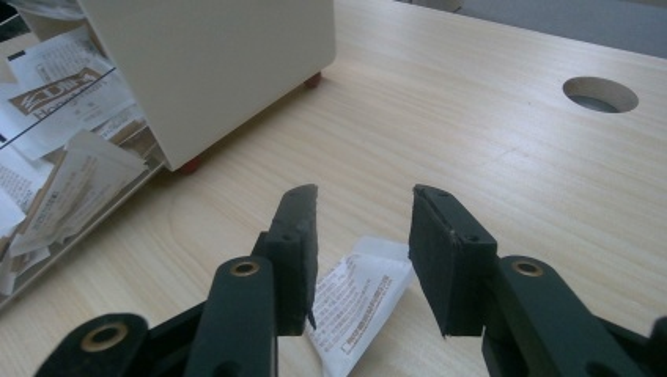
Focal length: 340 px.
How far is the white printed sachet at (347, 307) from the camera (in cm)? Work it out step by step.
True size ≈ 5.7 cm
Endpoints: (318, 352), (391, 243)
Size in pixels = √((391 - 318)² + (352 - 243)²) = 131 px
Depth = focal length · true size / size in pixels = 340 · 5.7 / 131 = 14.8 cm
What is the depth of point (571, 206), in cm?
19.1
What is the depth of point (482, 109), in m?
0.254
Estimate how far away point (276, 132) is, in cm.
24.8
